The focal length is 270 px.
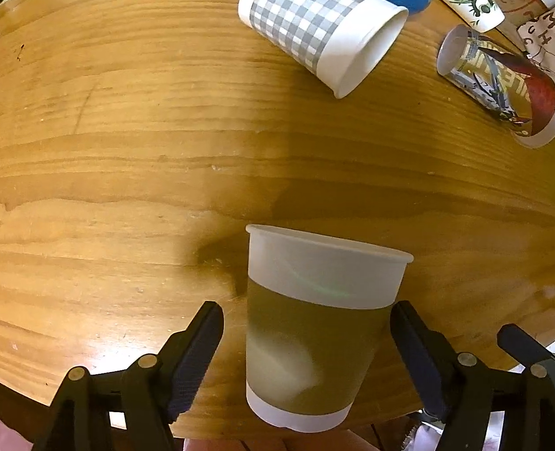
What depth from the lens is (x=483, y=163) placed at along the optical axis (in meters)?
0.184

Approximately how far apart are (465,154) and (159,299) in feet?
0.809

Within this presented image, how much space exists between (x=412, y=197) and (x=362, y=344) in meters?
0.117

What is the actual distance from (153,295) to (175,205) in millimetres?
51

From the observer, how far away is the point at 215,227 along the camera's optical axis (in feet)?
0.476

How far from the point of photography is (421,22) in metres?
0.189

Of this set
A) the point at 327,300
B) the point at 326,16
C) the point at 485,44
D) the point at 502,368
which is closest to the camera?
the point at 327,300

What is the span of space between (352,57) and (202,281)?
0.457ft

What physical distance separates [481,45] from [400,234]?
170 millimetres

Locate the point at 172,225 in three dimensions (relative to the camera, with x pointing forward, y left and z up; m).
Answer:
(0.141, 0.058, 0.000)

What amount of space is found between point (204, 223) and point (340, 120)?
105 millimetres

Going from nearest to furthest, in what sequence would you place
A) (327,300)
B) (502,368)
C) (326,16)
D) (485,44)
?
(327,300), (326,16), (485,44), (502,368)

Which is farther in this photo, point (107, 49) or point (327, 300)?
point (107, 49)

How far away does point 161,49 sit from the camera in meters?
0.146

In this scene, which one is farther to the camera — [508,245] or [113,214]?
[508,245]

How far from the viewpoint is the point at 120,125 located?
0.139m

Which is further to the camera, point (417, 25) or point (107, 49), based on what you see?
point (417, 25)

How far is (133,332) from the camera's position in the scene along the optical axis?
132mm

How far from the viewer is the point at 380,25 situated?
96 mm

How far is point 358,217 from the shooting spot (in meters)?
0.159

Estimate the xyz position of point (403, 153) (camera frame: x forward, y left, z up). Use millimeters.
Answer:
(168, -86, 51)

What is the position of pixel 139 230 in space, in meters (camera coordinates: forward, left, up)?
(0.138, 0.078, -0.002)

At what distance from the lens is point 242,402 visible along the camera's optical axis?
0.454ft
